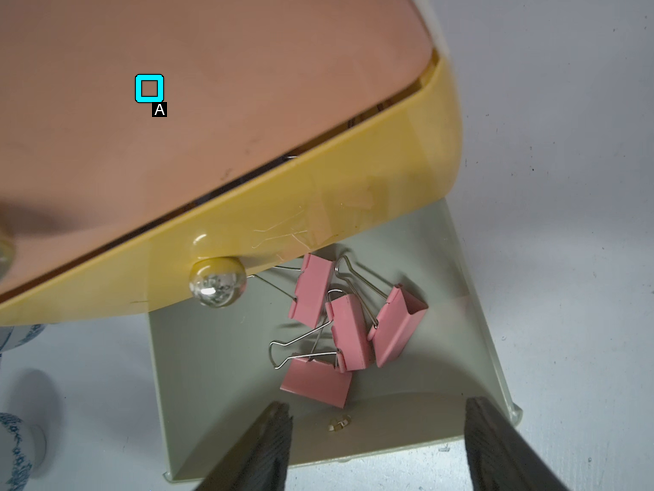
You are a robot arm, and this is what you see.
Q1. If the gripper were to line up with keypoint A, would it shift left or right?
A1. left

